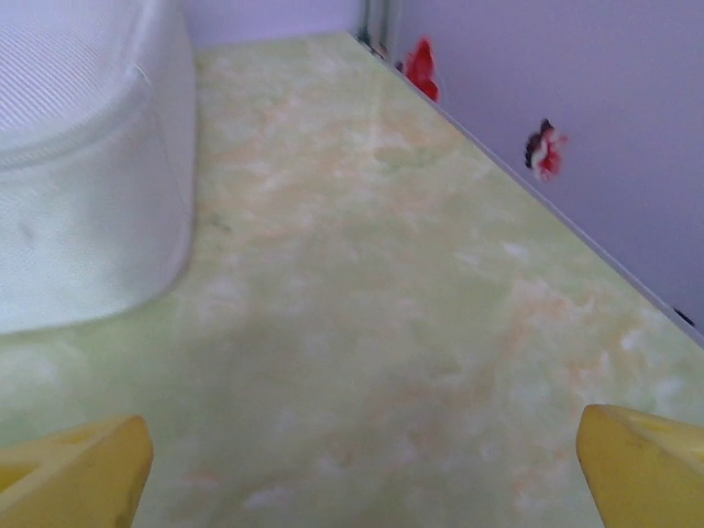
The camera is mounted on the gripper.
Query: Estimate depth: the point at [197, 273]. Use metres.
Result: 0.21 metres from the camera.
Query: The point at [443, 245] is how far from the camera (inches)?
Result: Close to 9 inches.
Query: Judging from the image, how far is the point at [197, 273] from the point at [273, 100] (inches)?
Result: 7 inches
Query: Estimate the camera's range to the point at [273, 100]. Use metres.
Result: Roughly 0.32 metres.
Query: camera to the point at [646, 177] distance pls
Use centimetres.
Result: I'd estimate 27 centimetres.
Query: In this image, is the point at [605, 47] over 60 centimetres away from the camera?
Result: no
